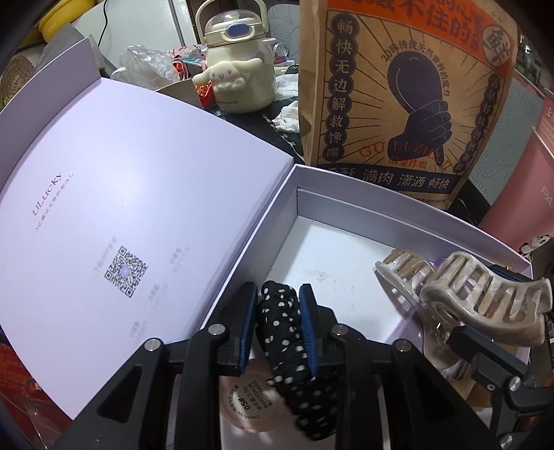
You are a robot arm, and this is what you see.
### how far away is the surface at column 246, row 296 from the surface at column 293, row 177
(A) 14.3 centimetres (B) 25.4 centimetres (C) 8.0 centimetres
(C)

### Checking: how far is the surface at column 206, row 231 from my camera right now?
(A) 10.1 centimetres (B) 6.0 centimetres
(A)

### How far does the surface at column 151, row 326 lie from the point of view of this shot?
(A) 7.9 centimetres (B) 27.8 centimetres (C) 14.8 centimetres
(A)

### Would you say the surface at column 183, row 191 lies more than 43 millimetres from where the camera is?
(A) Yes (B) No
(A)

